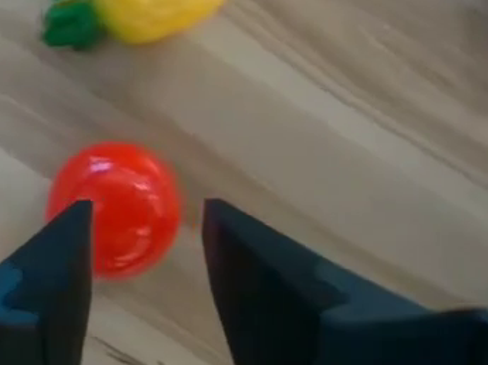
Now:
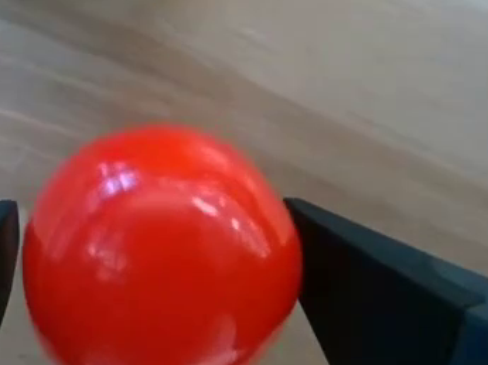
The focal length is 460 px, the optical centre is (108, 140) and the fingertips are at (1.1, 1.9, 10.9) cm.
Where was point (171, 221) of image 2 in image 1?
[124, 187]
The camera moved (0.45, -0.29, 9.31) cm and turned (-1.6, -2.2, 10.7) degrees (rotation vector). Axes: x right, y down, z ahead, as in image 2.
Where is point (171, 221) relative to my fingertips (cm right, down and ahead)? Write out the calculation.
In image 1: (124, 187)
Lens distortion: small
Corrected for the turn = (124, 187) rotated by (1.6, 2.2, -10.7) degrees = (149, 169)
Shift in y = 169 - 221 = -52 px
Pixels from centre = 169 - 140 = 29 px
Depth = (focal length · move down - pixels from centre · move ahead) / shift = (460 · (-0.29) - 29 · 9.31) / (-52) = (-133.4 - 269.99) / (-52) = -403.39 / (-52) = 7.8 cm
Right of the camera = (x - centre x) · depth / focal length = (171 - 108) · 7.8 / 460 = 1.1 cm
Down from the camera = (y - centre y) · depth / focal length = (221 - 140) · 7.8 / 460 = 1.4 cm
Offset = (right, down, depth) - fingertips = (1.1, 1.4, 7.8) - (1.1, 1.9, 10.9) = (0.0, -0.5, -3.1) cm
If I closed now, would that point be between the fingertips? maybe
